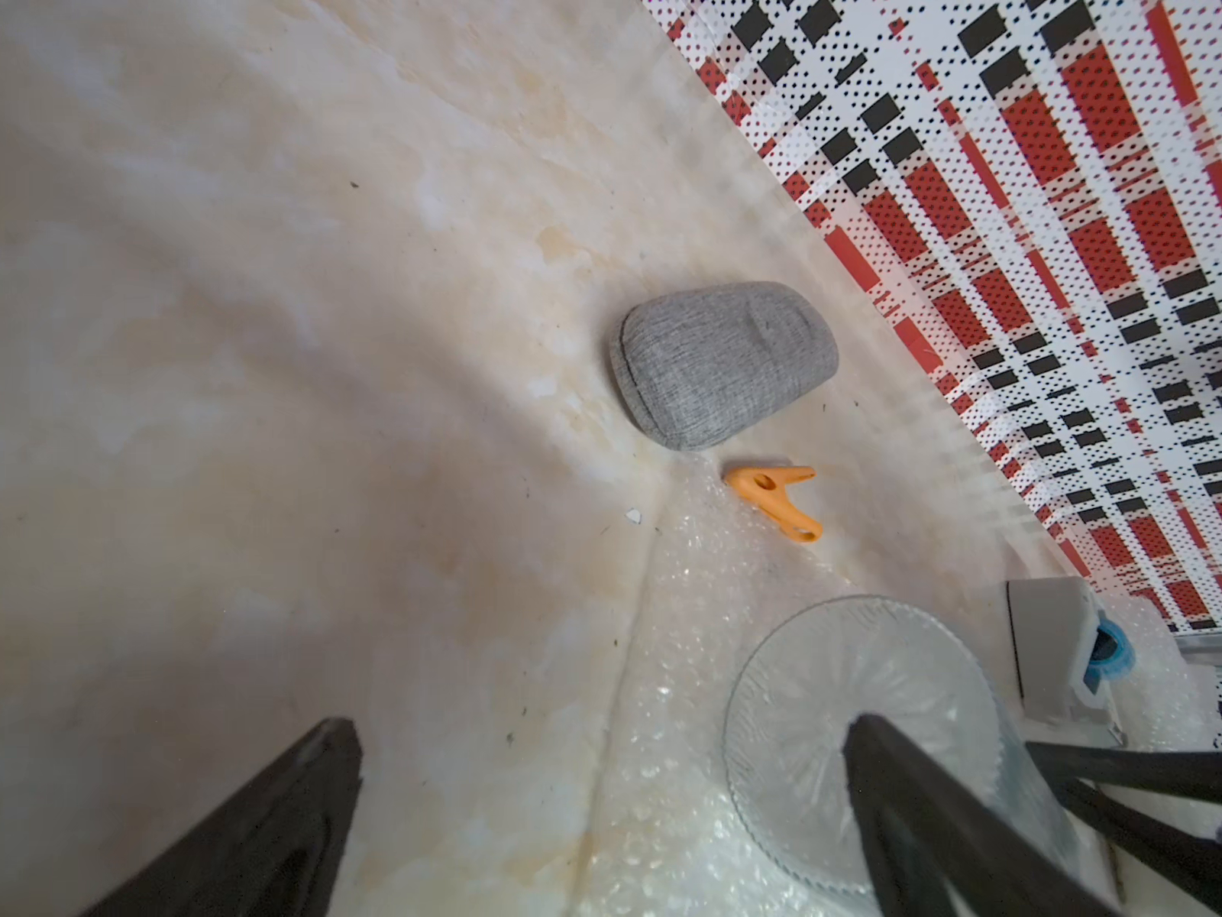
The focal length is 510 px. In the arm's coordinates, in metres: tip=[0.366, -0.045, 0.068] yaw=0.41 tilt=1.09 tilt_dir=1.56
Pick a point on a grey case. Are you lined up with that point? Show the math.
Grey case: at (724, 361)
Where the gripper would land, going straight down: (469, 742)
Offset right in the picture: about 0.073 m
Offset up in the picture: about 0.123 m
Picture right, in the arm's axes = (cos(yaw), sin(yaw)) = (cos(0.41), sin(0.41)) = (0.917, 0.399)
Picture up, in the arm's axes = (-sin(yaw), cos(yaw)) = (-0.399, 0.917)
Move = offset right * picture right + offset up * picture up = 0.073 * (0.917, 0.399) + 0.123 * (-0.399, 0.917) = (0.018, 0.142) m
Target = tip + move = (0.366, -0.045) + (0.018, 0.142) = (0.384, 0.097) m
Length of the move = sqrt(0.018^2 + 0.142^2) = 0.143 m
Lined up (within 0.02 m)? 0.143 >= 0.02, so no
